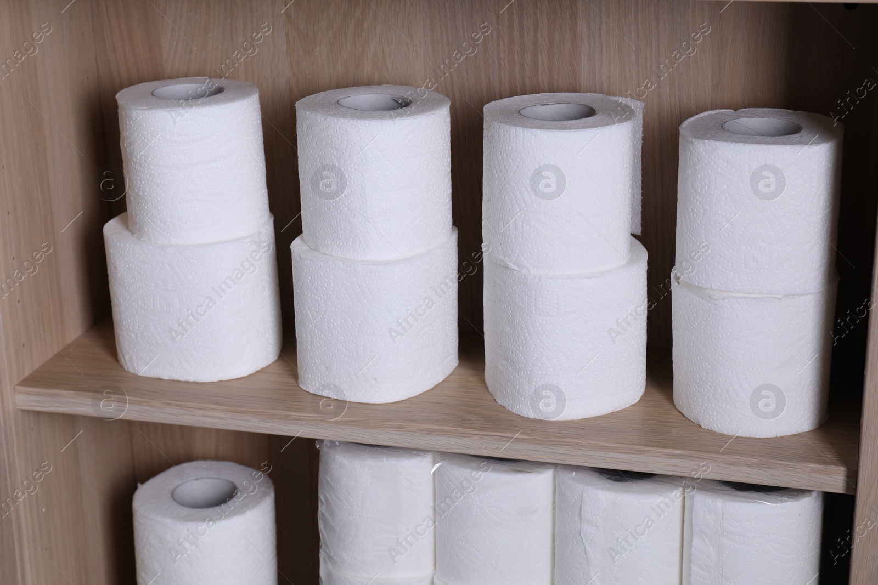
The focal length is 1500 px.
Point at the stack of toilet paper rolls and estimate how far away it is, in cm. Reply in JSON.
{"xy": [564, 254], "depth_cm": 96.2}
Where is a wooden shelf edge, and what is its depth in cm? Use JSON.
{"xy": [452, 420], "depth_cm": 99.8}
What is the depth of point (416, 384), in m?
1.03
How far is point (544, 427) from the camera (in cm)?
98.8
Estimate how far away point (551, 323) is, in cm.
97.4
